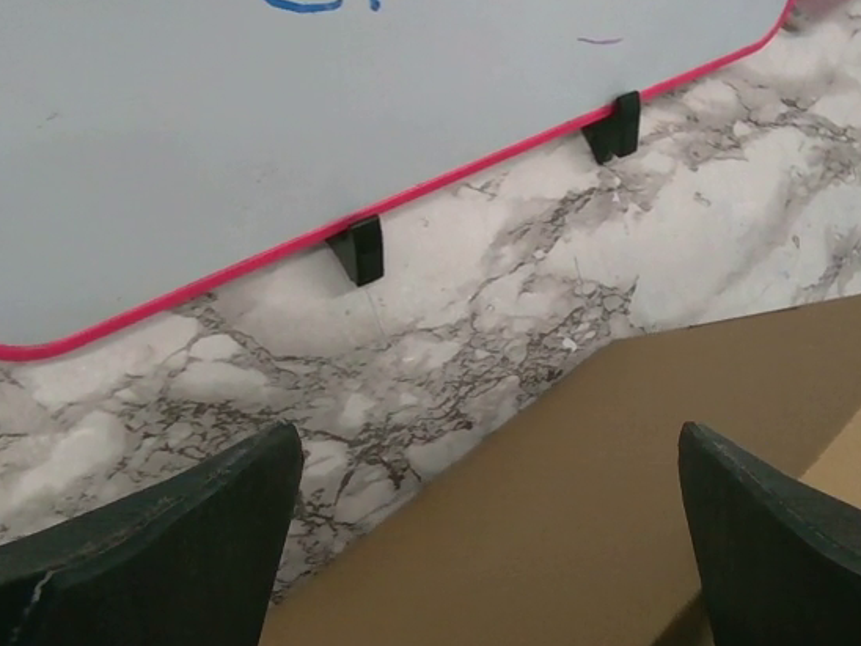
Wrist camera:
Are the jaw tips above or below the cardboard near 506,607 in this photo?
above
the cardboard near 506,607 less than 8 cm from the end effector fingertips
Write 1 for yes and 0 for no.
1
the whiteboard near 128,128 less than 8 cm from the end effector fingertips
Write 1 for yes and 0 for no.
0
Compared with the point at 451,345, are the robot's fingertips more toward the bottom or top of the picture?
bottom
